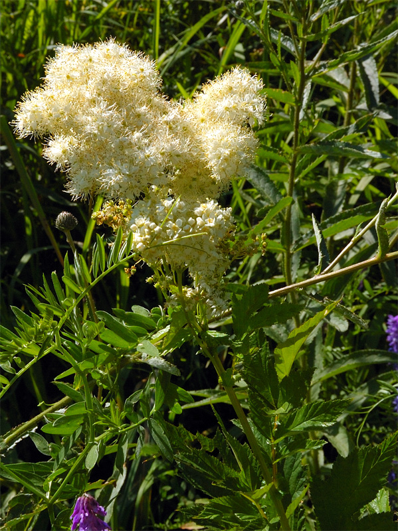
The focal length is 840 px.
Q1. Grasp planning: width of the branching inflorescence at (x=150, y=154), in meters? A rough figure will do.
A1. Roughly 0.09 meters.

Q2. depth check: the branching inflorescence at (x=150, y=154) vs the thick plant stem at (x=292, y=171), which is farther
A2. The thick plant stem.

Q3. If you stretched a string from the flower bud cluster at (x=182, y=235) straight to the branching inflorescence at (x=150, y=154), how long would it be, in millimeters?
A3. Roughly 30 millimeters.

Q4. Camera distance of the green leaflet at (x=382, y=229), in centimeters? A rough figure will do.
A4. Roughly 27 centimeters.

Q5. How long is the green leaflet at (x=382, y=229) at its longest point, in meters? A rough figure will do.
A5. Roughly 0.02 meters.

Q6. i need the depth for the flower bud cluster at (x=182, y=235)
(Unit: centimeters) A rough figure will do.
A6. Roughly 26 centimeters.

